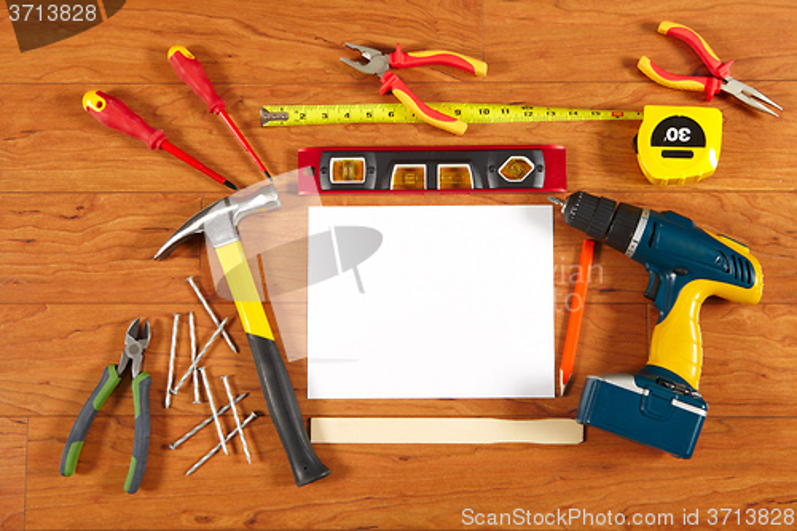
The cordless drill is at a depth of 68cm.
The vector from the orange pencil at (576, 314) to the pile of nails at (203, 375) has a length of 39cm.
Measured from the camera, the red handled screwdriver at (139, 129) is 72cm away.
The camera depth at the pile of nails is 72cm.
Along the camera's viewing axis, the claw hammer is 70cm out.
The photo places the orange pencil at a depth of 71cm.
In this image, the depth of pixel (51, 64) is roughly 76cm.
